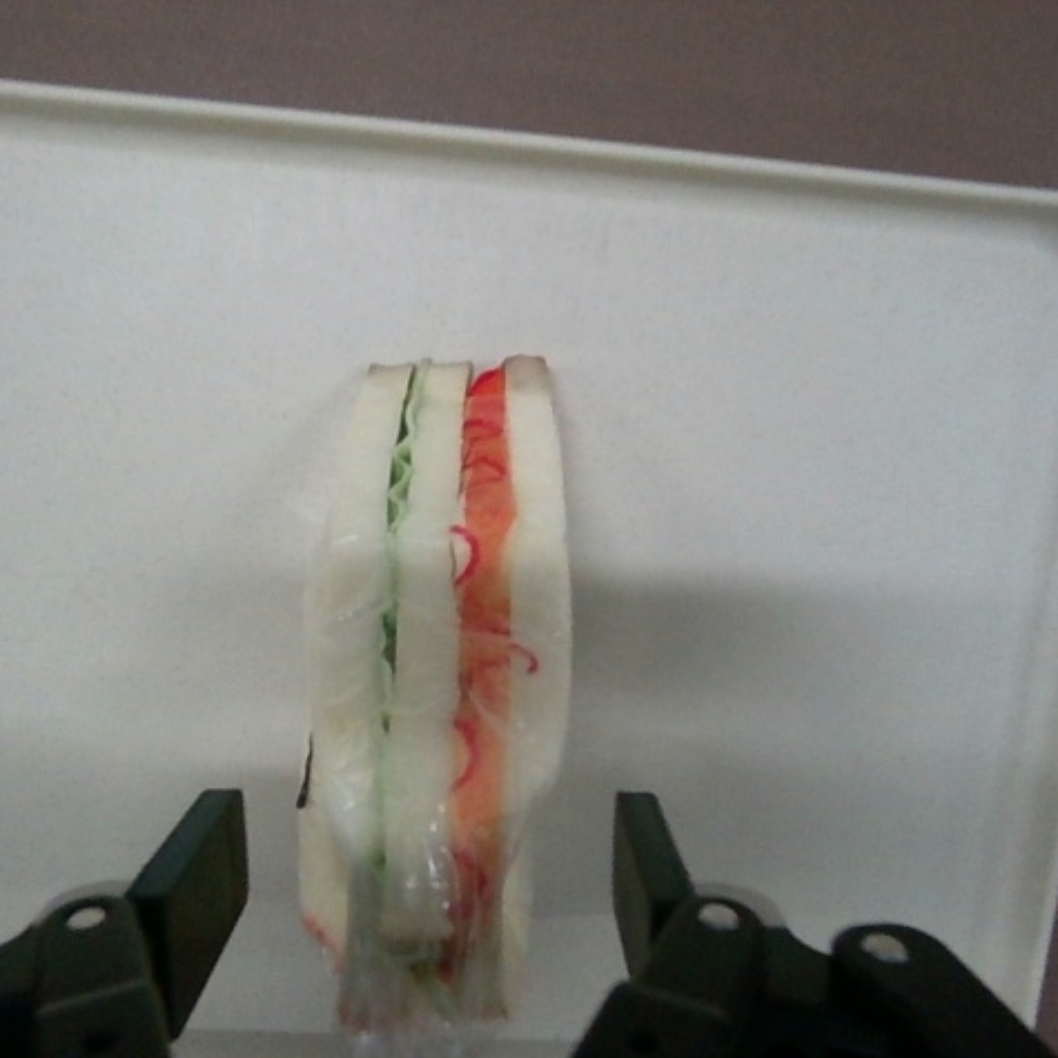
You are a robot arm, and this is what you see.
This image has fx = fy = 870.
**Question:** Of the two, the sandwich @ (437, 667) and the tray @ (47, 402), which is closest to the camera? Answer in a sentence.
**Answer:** Looking at the sandwich @ (437, 667) and the tray @ (47, 402), the camera sits closer to the sandwich.

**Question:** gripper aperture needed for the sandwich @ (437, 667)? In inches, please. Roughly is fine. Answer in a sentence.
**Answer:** The real-world width of the sandwich @ (437, 667) is close to 2 inches.

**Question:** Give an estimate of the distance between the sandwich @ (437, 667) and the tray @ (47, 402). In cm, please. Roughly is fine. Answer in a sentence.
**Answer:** A string stretched from the sandwich @ (437, 667) to the tray @ (47, 402) would measure 13 centimeters.

